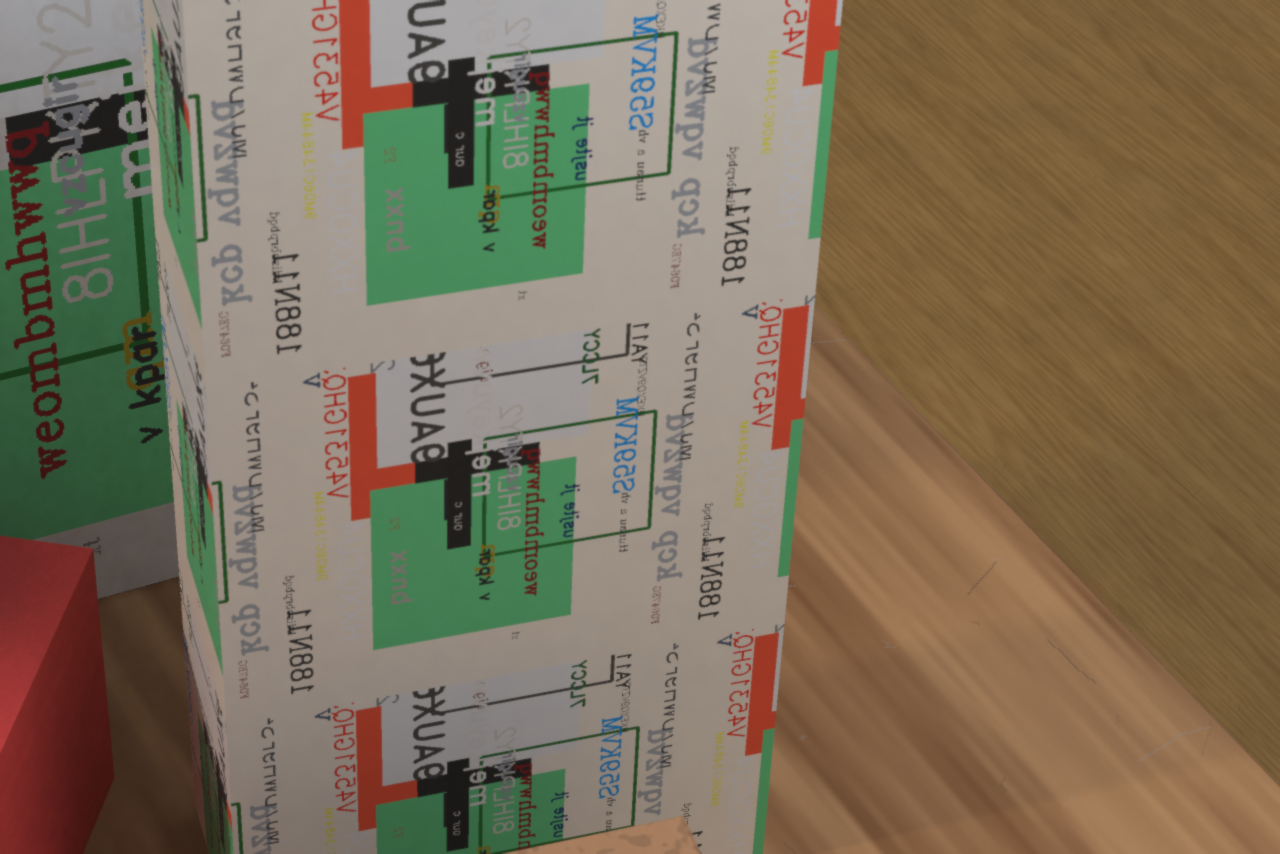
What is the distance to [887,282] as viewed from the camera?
7.274 ft

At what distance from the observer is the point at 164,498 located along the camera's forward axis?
544 millimetres

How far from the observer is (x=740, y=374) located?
0.441 meters

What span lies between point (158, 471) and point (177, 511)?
0.237 ft

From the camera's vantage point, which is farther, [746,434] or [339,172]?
[746,434]

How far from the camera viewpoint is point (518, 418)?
434 millimetres

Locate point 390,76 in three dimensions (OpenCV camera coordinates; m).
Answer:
(-0.031, -0.044, 0.392)

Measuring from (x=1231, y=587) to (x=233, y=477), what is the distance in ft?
5.290

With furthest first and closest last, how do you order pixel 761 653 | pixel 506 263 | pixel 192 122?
pixel 761 653, pixel 506 263, pixel 192 122

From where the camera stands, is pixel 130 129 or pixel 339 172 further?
pixel 130 129

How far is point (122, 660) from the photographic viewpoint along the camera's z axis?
541 mm

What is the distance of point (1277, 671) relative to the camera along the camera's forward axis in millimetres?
1916

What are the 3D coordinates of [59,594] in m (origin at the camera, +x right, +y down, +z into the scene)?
(-0.089, 0.026, 0.478)

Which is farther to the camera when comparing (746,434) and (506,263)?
(746,434)

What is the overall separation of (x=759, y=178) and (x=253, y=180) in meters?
0.070

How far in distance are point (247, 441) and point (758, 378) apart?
0.242ft

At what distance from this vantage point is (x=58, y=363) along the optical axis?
517mm

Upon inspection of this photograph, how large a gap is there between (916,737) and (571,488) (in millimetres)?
115

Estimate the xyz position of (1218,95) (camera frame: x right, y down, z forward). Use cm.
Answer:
(45.1, -25.9, 242.8)

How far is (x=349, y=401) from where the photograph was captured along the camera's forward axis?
1.387ft

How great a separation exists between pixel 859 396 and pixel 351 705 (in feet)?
0.583

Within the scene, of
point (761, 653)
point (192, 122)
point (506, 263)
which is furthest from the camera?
point (761, 653)

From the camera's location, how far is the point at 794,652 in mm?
549
